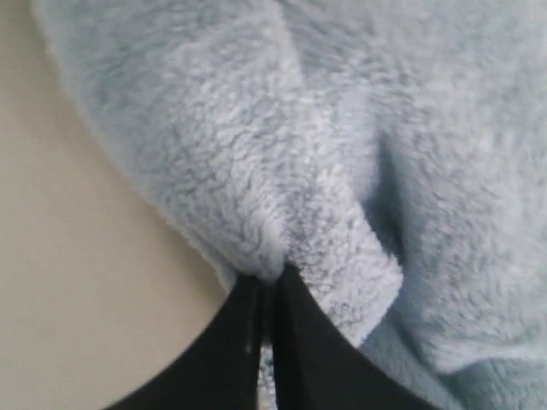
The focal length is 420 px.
the spot at pixel [39, 58] depth from viewpoint	14 cm
the spot at pixel [361, 366] range from camera	7 cm
the spot at pixel [39, 58] to the spot at pixel [91, 326] straight line	9 cm
depth reading for the spot at pixel [323, 381]	7 cm
depth reading for the spot at pixel [234, 330]	8 cm
spatial distance the spot at pixel [22, 186] to the spot at pixel [234, 330]	9 cm
